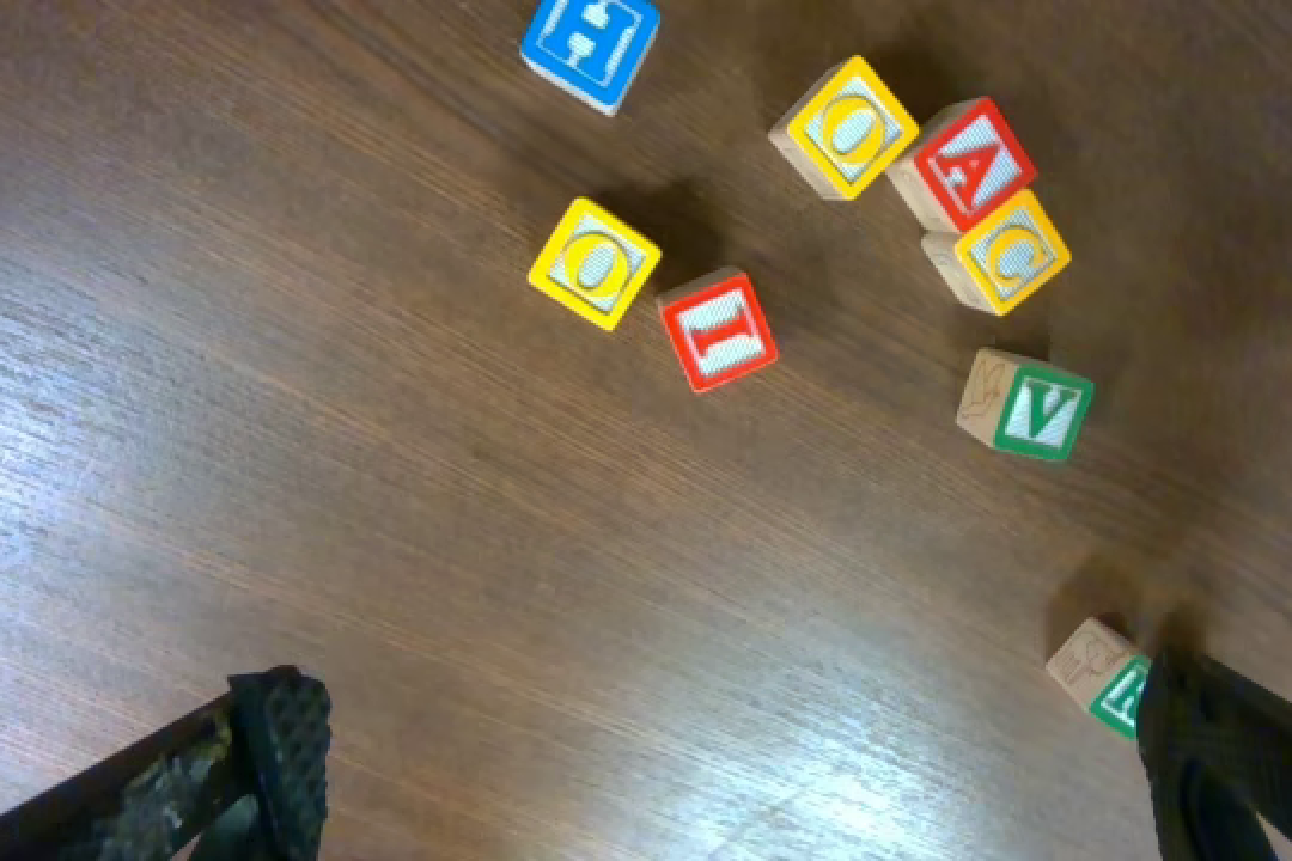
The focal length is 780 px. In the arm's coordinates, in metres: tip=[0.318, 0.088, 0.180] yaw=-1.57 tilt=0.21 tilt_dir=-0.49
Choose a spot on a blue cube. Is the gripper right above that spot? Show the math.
Blue cube: pixel (589, 39)
Spot straight below the gripper: (654, 383)
Error right in the picture ≈ -0.018 m
Error up in the picture ≈ 0.106 m
Picture right, in the arm's axes = (cos(yaw), sin(yaw)) = (cos(-1.57), sin(-1.57)) = (0.001, -1.000)
Picture up, in the arm's axes = (-sin(yaw), cos(yaw)) = (1.000, 0.001)
Move = error right × picture right + error up × picture up = -0.018 × (0.001, -1.000) + 0.106 × (1.000, 0.001) = (0.106, 0.018) m
Goal = tip + move = (0.318, 0.088) + (0.106, 0.018) = (0.424, 0.106) m
Length of the move = √(0.106² + 0.018²) = 0.108 m
Lined up (within 0.02 m)? 0.108 ≥ 0.02, so no
